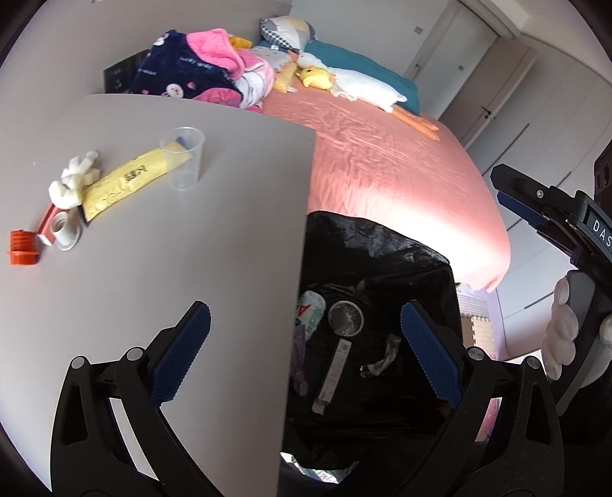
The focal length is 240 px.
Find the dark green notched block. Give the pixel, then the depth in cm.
not in the image
